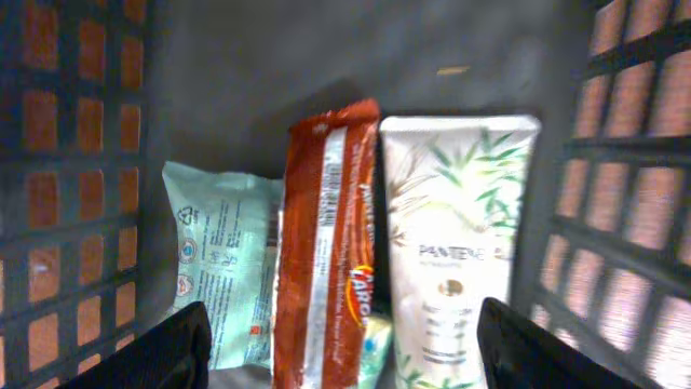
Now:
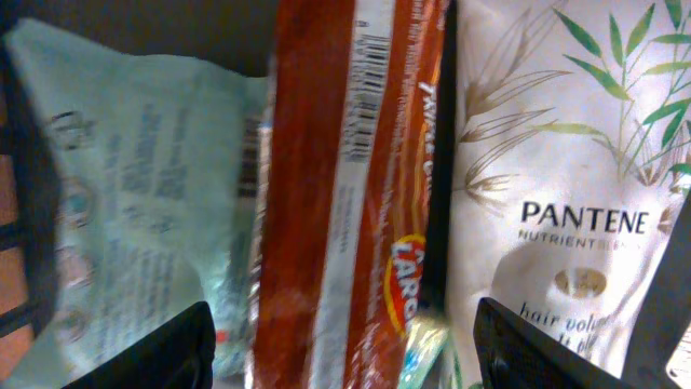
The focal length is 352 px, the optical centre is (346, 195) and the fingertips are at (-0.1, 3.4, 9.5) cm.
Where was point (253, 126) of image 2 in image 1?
[274, 208]
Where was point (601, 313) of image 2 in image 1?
[464, 306]
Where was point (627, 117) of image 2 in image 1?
[466, 198]
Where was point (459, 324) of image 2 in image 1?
[397, 321]
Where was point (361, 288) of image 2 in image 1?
[332, 294]
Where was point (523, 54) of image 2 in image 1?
[414, 167]
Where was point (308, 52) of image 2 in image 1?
[301, 173]
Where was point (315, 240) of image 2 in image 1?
[307, 268]
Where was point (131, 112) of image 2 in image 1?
[215, 205]
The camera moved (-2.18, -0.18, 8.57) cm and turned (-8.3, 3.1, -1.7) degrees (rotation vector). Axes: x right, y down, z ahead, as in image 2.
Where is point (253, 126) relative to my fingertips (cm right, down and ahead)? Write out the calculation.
In image 1: (274, 208)
Lens distortion: small
With the camera's turn undone = (274, 208) rotated by (8.3, -3.1, 1.7) degrees = (254, 154)
Parallax in y = 154 - 126 = 28 px
Pixels from centre = 154 - 195 = -41 px
Depth = (focal length · move down - pixels from centre · move ahead) / parallax = (352 · (-0.18) - (-41) · 8.57) / 28 = (-63.36 - (-351.37)) / 28 = 288.01 / 28 = 10.3 cm
Right of the camera = (x - centre x) · depth / focal length = (253 - 346) · 10.3 / 352 = -2.7 cm
Down from the camera = (y - centre y) · depth / focal length = (126 - 195) · 10.3 / 352 = -2.0 cm
From the fingertips = (right, down, depth) - fingertips = (-2.7, -2.0, 10.3) - (-0.1, 3.4, 9.5) = (-2.6, -5.4, 0.8) cm
Between the fingers? no
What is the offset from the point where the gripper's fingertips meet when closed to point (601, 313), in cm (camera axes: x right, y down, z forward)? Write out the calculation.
In image 1: (464, 306)
Lens distortion: small
With the camera's turn undone = (464, 306) rotated by (8.3, -3.1, 1.7) degrees = (437, 254)
Parallax in x = 437 - 601 = -164 px
Pixels from centre = 437 - 346 = 91 px
Depth = (focal length · move right - pixels from centre · move ahead) / parallax = (352 · (-2.18) - 91 · 8.57) / (-164) = (-767.36 - 779.87) / (-164) = -1547.23 / (-164) = 9.4 cm
Right of the camera ≈ 7.0 cm
Down from the camera ≈ 3.2 cm
From the fingertips = (right, down, depth) - fingertips = (7.0, 3.2, 9.4) - (-0.1, 3.4, 9.5) = (7.1, -0.2, -0.1) cm
Between the fingers? no
